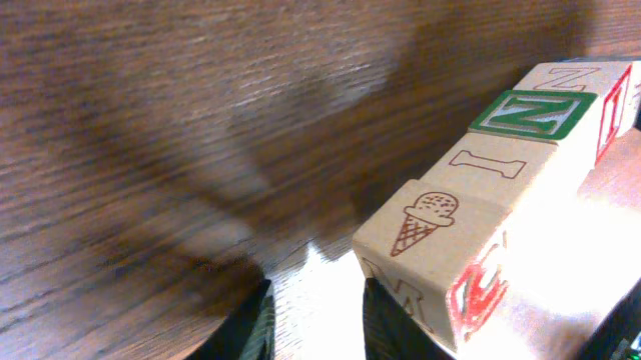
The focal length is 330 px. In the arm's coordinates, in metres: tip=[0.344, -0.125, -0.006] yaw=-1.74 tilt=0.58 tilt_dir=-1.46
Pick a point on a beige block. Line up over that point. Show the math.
Beige block: at (428, 243)
Where the gripper would land: (304, 280)
Gap right in the picture ≈ 0.019 m
Gap up in the picture ≈ 0.021 m
Picture right, in the arm's axes = (cos(yaw), sin(yaw)) = (cos(-1.74), sin(-1.74)) = (-0.168, -0.986)
Picture up, in the arm's axes = (-sin(yaw), cos(yaw)) = (0.986, -0.168)
Move = gap right · picture right + gap up · picture up = 0.019 · (-0.168, -0.986) + 0.021 · (0.986, -0.168) = (0.018, -0.022) m
Target = tip + move = (0.344, -0.125) + (0.018, -0.022) = (0.362, -0.147) m
Distance to move = √(0.018² + (-0.022)²) = 0.028 m
Lined up already (within 0.02 m)? 0.028 ≥ 0.02, so no
